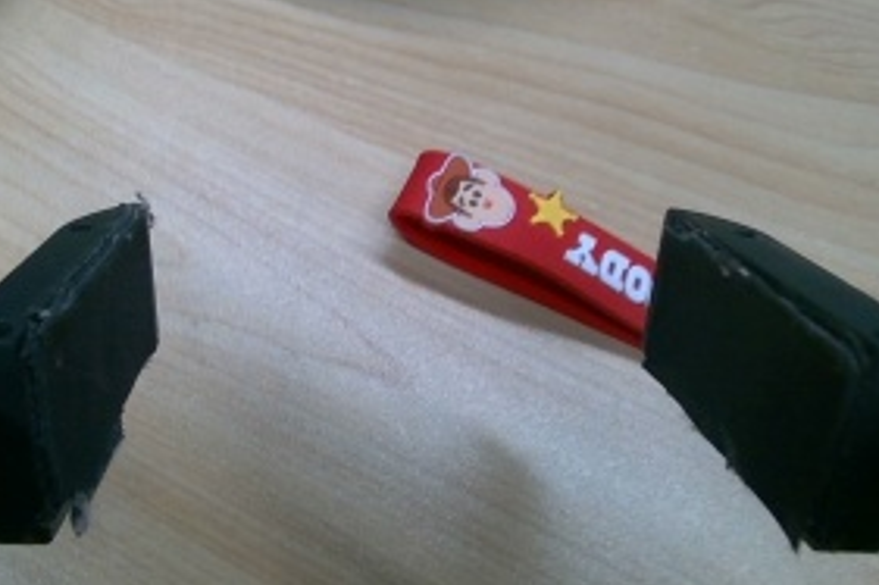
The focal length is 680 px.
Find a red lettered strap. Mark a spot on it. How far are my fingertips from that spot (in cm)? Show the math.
Where the fingertips would meet: at (396, 261), depth ≈ 11.2 cm
Red lettered strap: at (498, 229), depth ≈ 13.3 cm
Ahead = object depth − fingertip depth = 13.3 − 11.2 = 2.1 cm
Right of the fingertips ≈ 2.2 cm
Down from the fingertips ≈ -0.5 cm
Distance = √(ahead² + right² + down²) = √(2.1² + 2.2² + (-0.5)²) = 3.1 cm
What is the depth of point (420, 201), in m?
0.136
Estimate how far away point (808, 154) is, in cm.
16.8
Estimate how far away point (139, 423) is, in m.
0.120
